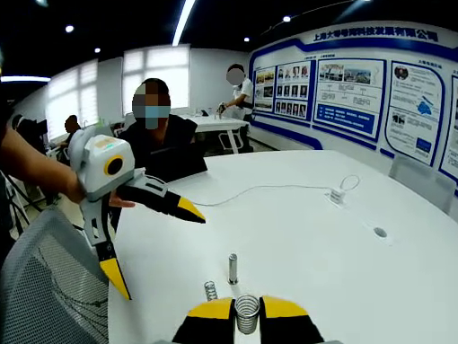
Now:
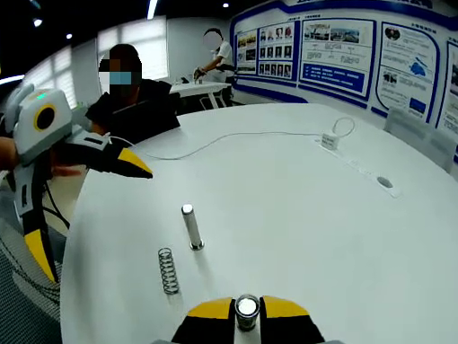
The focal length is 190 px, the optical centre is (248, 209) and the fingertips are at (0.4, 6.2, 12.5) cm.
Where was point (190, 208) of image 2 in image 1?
[235, 256]
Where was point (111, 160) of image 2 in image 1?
[171, 205]
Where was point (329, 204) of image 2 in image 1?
[332, 254]
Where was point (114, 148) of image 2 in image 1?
[173, 196]
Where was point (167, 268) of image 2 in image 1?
[212, 296]
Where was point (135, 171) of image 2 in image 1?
[191, 216]
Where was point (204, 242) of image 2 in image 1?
[238, 279]
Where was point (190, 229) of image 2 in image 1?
[232, 269]
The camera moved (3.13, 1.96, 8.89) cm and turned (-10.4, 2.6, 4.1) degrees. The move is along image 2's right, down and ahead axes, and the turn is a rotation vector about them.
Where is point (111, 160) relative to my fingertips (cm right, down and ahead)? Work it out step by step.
Match in image 1: (171, 205)
Lens distortion: too large to triangulate
Estimated depth ≈ 16.4 cm
Right of the camera ≈ -15.1 cm
Down from the camera ≈ -5.4 cm
From the fingertips = (right, down, depth) − fingertips = (-15.1, -5.4, 16.4) − (0.4, 6.2, 12.5) = (-15.5, -11.6, 3.9) cm
Would closing now pinch that exact spot? no
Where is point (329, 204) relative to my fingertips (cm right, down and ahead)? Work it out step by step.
Match in image 1: (332, 254)
Lens distortion: small
With the camera's turn undone = (332, 254) rotated by (10.4, -2.6, -4.1) degrees = (322, 213)
Shift in y = 213 − 204 = 9 px, too small to triangulate
Estimated depth ≈ 27.1 cm
Right of the camera ≈ 12.3 cm
Down from the camera ≈ -0.7 cm
From the fingertips = (right, down, depth) − fingertips = (12.3, -0.7, 27.1) − (0.4, 6.2, 12.5) = (11.9, -6.9, 14.6) cm
Would closing now pinch that exact spot? no
